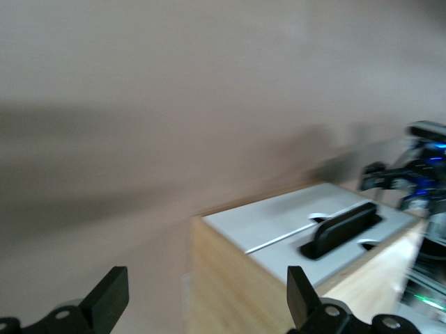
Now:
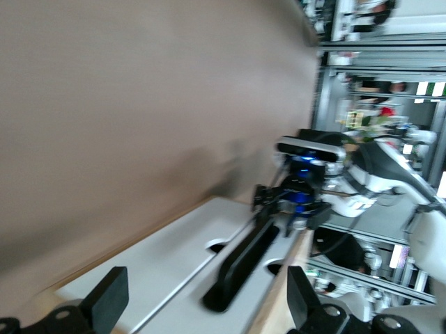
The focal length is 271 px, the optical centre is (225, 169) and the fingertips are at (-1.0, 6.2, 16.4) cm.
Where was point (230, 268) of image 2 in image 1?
[325, 231]
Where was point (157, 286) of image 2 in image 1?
[267, 232]
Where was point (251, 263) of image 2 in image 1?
[345, 235]
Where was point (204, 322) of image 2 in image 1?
[298, 262]
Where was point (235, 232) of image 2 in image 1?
[337, 212]
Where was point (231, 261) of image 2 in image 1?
[326, 226]
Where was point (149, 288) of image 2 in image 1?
[260, 232]
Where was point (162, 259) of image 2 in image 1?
[273, 217]
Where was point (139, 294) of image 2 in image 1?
[253, 233]
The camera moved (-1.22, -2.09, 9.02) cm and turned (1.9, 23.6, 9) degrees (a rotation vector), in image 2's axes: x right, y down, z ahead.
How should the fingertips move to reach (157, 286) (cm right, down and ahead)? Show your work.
Same point in image 1: (267, 232)
Lens distortion: small
Without the rotation = (267, 232) rotated by (-1.9, -23.6, -9) degrees = (164, 244)
Parallax in y = 244 - 286 = -42 px
Pixels from centre = 244 - 169 = 75 px
Depth = (focal length * move down - pixels from centre * move ahead) / parallax = (271 * (-2.09) - 75 * 9.02) / (-42) = (-566.39 - 676.5) / (-42) = -1242.89 / (-42) = 29.6 cm
Right of the camera = (x - centre x) * depth / focal length = (157 - 225) * 29.6 / 271 = -7.4 cm
Down from the camera = (y - centre y) * depth / focal length = (286 - 169) * 29.6 / 271 = 12.8 cm
Offset = (right, down, depth) - fingertips = (-7.4, 12.8, 29.6) - (-1.0, 6.2, 16.4) = (-6.4, 6.6, 13.2) cm
Between the fingers? no
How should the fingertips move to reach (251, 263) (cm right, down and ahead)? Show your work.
Same point in image 1: (345, 235)
Lens distortion: small
Without the rotation = (345, 235) rotated by (-1.9, -23.6, -9) degrees = (236, 228)
Parallax in y = 228 - 263 = -35 px
Pixels from centre = 228 - 169 = 59 px
Depth = (focal length * move down - pixels from centre * move ahead) / parallax = (271 * (-2.09) - 59 * 9.02) / (-35) = (-566.39 - 532.18) / (-35) = -1098.57 / (-35) = 31.4 cm
Right of the camera = (x - centre x) * depth / focal length = (251 - 225) * 31.4 / 271 = 3.0 cm
Down from the camera = (y - centre y) * depth / focal length = (263 - 169) * 31.4 / 271 = 10.9 cm
Offset = (right, down, depth) - fingertips = (3.0, 10.9, 31.4) - (-1.0, 6.2, 16.4) = (4.0, 4.7, 15.0) cm
Between the fingers? no
